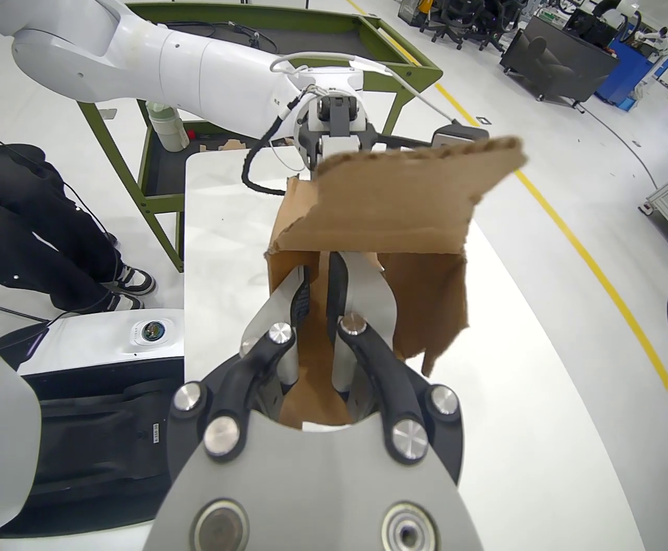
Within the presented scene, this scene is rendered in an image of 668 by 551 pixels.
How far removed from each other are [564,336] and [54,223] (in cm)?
207.4

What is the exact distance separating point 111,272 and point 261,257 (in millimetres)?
702

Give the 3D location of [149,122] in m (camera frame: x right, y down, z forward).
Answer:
(-0.520, -0.456, 0.754)

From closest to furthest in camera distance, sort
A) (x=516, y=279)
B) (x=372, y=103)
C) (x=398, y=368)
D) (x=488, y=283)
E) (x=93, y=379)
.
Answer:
(x=398, y=368)
(x=488, y=283)
(x=93, y=379)
(x=516, y=279)
(x=372, y=103)

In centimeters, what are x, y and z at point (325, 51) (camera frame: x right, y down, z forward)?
(2.3, -56.3, 61.5)

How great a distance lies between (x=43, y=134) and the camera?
1.374m

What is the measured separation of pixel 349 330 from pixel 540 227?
6.903ft

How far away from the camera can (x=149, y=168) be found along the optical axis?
27.51 inches

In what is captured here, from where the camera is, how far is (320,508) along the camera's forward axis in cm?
4.7

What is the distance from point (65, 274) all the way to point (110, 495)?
0.547 meters

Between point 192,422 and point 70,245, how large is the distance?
2.969ft

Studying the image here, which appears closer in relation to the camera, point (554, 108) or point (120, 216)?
point (120, 216)

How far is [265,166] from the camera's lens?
1.813 feet

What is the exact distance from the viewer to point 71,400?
55.4 cm

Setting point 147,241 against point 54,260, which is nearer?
point 54,260

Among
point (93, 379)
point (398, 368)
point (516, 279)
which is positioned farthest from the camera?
point (516, 279)

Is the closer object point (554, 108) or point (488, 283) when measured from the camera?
point (488, 283)

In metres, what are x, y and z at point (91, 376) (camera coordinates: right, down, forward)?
(-0.503, 0.239, 0.540)

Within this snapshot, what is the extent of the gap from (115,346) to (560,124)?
161.97 inches

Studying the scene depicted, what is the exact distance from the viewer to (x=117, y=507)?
47.0 cm

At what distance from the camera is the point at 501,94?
261.8 centimetres

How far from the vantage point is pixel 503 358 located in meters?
0.394

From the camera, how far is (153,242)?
3.583 ft
